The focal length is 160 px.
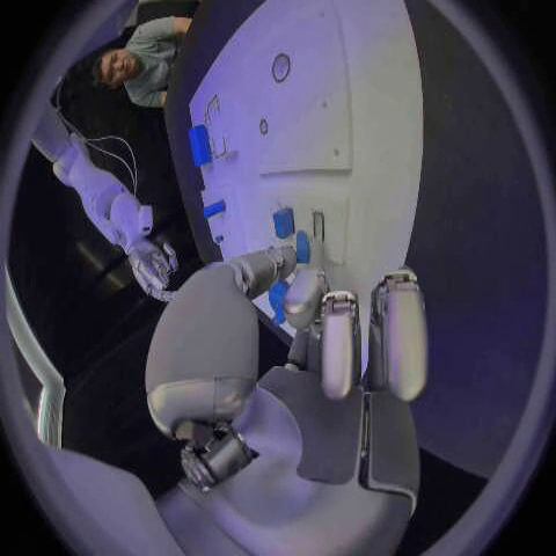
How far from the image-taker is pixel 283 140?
0.127 metres

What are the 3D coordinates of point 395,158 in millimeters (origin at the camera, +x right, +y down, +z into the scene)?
(79, -66, 78)

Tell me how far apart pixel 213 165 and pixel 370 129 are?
26.7 centimetres

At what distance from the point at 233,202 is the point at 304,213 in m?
0.147

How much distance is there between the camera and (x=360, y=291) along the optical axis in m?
0.146

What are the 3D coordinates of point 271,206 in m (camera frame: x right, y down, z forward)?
(-0.010, -0.070, 0.183)

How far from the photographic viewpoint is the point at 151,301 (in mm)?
1079

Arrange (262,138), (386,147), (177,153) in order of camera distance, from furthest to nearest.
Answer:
(177,153)
(262,138)
(386,147)

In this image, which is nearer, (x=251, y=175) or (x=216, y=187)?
(x=251, y=175)

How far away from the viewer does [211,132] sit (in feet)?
0.650

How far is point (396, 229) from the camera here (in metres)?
0.098

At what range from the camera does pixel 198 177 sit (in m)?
0.337

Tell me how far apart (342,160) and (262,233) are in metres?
0.147

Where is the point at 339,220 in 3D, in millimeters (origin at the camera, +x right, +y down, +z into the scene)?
(51, -40, 125)

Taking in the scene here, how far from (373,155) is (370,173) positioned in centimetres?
1.1

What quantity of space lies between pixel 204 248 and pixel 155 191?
0.594 m

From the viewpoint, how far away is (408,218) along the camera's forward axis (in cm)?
8.9

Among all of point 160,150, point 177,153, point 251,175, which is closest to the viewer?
point 251,175

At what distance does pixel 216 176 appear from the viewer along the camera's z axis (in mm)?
259

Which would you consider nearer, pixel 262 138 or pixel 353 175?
pixel 353 175

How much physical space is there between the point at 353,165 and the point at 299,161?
0.161 ft

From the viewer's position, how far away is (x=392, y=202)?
93mm

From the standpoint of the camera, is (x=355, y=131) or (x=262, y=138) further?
(x=262, y=138)
